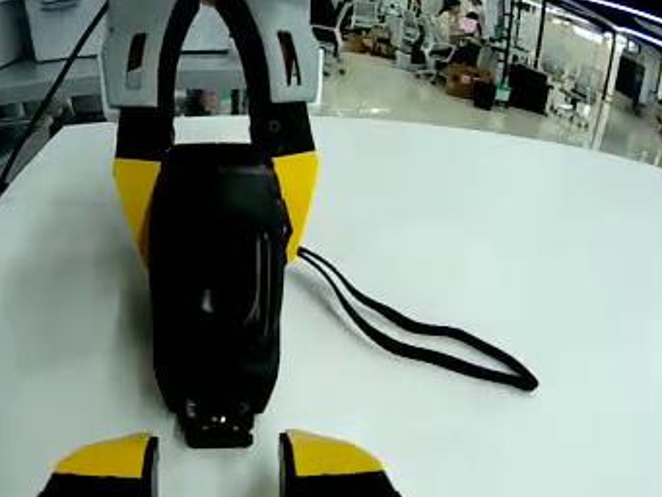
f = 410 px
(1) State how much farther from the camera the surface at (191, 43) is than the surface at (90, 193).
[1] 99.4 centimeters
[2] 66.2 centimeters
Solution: 2
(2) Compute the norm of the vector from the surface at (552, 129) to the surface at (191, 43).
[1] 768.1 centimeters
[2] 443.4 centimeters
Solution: 2
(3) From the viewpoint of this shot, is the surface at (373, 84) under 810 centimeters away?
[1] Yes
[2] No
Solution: 1
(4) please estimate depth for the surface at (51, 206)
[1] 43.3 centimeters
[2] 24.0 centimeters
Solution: 2
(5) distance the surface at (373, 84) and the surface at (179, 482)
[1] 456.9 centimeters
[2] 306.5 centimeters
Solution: 1
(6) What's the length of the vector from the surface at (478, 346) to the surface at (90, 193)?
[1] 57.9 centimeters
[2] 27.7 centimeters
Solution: 2
